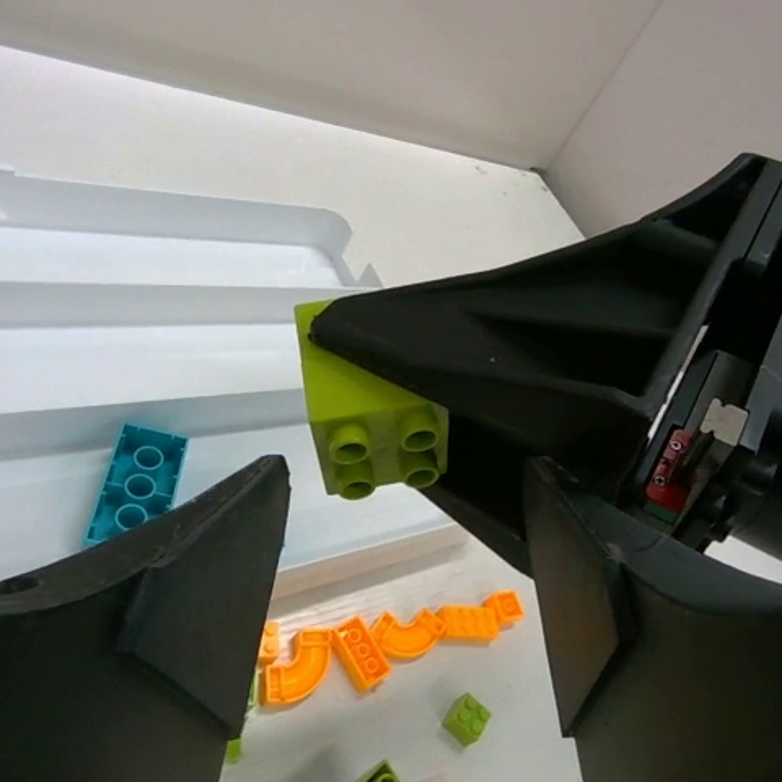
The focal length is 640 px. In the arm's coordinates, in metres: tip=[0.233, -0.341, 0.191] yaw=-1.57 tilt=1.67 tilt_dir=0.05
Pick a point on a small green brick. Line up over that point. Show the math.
Small green brick: at (465, 720)
Spot straight below the gripper: (413, 469)
Offset right in the picture ≈ 0.110 m
Offset up in the picture ≈ 0.013 m (measured in the arm's xy plane; from this camera angle, the point appears below the landing spot)
Picture right, in the arm's axes = (cos(yaw), sin(yaw)) = (cos(-1.57), sin(-1.57)) = (0.001, -1.000)
Picture up, in the arm's axes = (-sin(yaw), cos(yaw)) = (1.000, 0.001)
Move = offset right × picture right + offset up × picture up = 0.110 × (0.001, -1.000) + 0.013 × (1.000, 0.001) = (0.013, -0.110) m
New position = tip + move = (0.233, -0.341) + (0.013, -0.110) = (0.246, -0.451) m
Length of the move = √(0.013² + (-0.110)²) = 0.111 m
Lined up before moving (within 0.02 m)? 0.111 ≥ 0.02, so no
